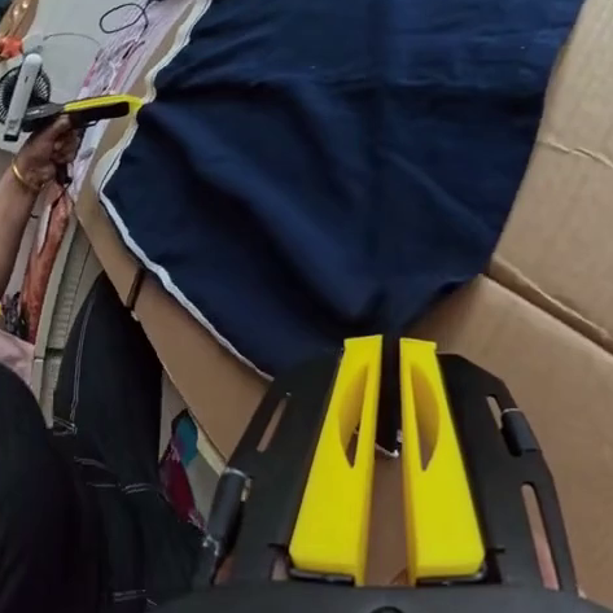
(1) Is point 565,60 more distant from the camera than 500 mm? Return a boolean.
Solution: False
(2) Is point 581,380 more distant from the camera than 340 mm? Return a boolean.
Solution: False
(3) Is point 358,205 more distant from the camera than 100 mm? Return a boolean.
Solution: True
